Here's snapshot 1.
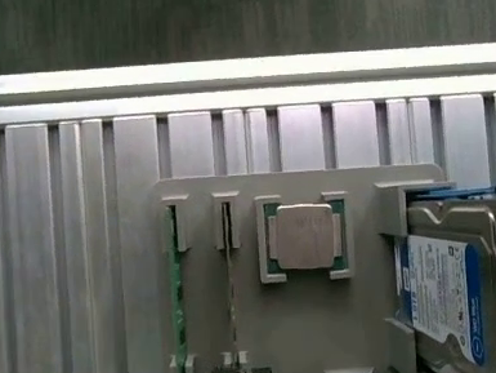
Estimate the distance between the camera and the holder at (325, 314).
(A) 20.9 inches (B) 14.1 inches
(B)
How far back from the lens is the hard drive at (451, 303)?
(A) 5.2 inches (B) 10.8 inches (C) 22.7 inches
(B)
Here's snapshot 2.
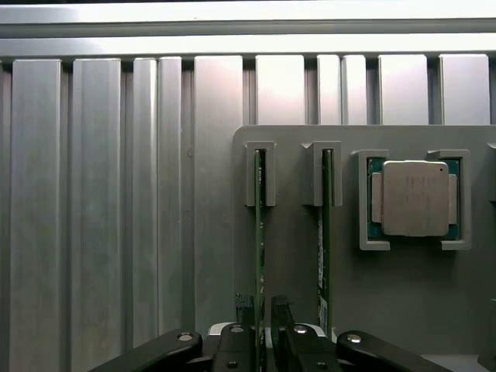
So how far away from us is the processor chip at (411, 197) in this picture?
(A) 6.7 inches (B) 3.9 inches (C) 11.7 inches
(A)
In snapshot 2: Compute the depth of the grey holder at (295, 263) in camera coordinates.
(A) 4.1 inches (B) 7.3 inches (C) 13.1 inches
(B)
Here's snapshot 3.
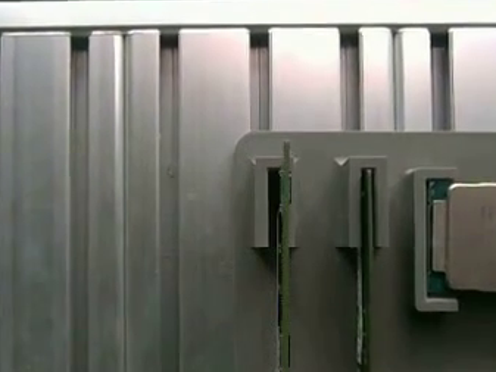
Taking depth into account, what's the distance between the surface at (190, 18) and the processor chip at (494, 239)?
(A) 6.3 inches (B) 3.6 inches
(A)
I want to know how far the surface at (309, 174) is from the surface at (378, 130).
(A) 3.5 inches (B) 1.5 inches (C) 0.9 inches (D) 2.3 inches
(B)
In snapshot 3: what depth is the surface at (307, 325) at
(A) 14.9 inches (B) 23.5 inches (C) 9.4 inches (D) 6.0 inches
(C)
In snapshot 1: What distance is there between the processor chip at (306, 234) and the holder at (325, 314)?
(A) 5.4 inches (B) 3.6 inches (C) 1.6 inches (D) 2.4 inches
(D)
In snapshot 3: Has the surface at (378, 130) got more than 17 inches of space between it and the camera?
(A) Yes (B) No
(B)
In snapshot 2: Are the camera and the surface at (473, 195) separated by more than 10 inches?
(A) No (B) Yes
(A)
